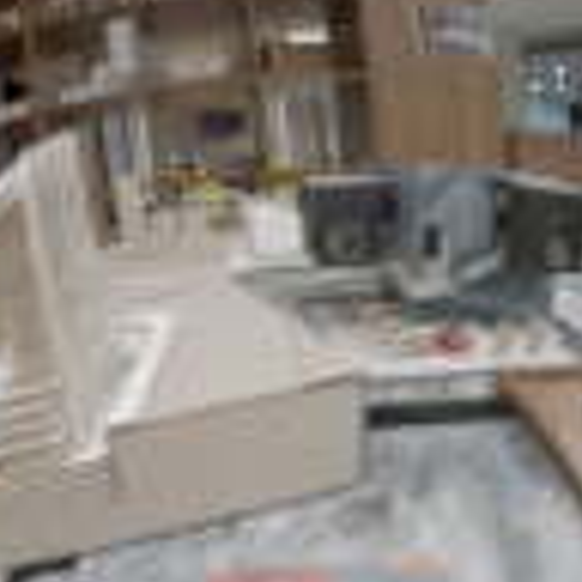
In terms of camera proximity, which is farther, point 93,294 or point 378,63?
point 378,63

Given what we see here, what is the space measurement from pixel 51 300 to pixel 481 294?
1.525ft

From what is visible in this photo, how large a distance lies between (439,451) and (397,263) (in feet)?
0.838

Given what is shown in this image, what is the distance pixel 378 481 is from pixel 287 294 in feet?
1.662

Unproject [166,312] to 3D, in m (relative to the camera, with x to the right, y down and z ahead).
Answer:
(-0.116, 0.018, 0.494)

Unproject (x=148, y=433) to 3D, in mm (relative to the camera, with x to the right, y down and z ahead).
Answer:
(-82, 81, 290)

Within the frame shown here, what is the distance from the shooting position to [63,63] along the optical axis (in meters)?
2.744

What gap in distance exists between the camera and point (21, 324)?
10.08 inches

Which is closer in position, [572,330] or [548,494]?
[548,494]

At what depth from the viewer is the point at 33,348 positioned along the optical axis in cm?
26.0

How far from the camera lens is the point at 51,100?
2.341 m

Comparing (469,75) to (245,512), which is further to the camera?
(469,75)

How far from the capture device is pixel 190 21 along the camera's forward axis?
2.749 m

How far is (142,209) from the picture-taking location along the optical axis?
4.215 ft

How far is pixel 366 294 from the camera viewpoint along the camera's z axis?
0.803m

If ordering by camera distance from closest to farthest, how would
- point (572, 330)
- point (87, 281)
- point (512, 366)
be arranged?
1. point (87, 281)
2. point (512, 366)
3. point (572, 330)

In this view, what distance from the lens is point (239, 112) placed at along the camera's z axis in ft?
20.641

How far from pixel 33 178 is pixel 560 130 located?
781.2cm

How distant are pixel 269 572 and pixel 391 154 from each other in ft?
8.086

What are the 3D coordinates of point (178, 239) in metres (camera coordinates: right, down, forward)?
(-0.293, -0.146, 1.410)

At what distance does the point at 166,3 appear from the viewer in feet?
7.839

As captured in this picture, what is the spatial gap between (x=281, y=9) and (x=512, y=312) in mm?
2775

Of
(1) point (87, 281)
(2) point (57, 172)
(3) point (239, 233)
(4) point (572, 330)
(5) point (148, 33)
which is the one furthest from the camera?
(5) point (148, 33)
